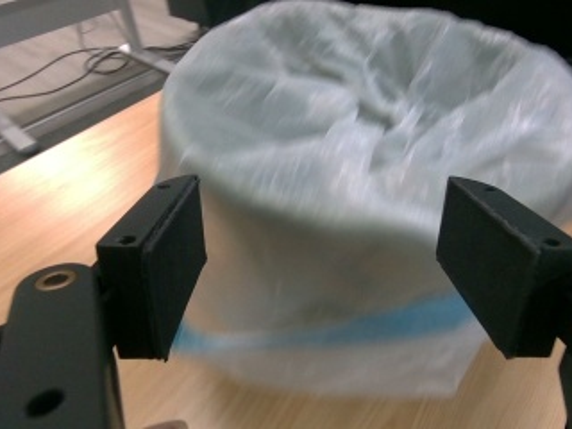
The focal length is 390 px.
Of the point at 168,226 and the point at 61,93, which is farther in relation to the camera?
the point at 61,93

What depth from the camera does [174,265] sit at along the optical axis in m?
0.090

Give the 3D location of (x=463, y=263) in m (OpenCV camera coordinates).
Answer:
(0.046, 0.013, 0.099)

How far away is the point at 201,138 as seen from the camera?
17.9cm

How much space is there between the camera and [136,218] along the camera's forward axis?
8.6 cm

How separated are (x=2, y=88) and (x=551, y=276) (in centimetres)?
235.3

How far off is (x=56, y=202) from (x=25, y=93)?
1.781m

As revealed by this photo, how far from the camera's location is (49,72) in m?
1.969

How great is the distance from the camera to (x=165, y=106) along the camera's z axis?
19.3cm

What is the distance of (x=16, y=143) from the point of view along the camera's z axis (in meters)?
1.504

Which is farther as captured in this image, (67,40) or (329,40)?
(67,40)

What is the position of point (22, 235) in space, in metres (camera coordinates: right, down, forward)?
(-0.270, 0.021, 0.403)

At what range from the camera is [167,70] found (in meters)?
1.922

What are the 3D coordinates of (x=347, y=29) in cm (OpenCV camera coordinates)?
(4.3, -12.7, 26.4)

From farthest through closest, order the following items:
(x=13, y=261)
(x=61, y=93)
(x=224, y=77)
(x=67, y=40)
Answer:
1. (x=67, y=40)
2. (x=61, y=93)
3. (x=13, y=261)
4. (x=224, y=77)

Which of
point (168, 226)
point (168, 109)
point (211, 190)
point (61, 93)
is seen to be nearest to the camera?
point (168, 226)

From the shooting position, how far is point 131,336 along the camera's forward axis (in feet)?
0.265

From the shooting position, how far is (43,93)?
5.994 feet

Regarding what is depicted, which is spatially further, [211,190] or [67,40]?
[67,40]

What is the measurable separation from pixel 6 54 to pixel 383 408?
2611 mm

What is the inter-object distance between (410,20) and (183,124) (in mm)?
175

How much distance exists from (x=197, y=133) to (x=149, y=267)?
11.7cm

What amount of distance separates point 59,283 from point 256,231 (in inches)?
3.58
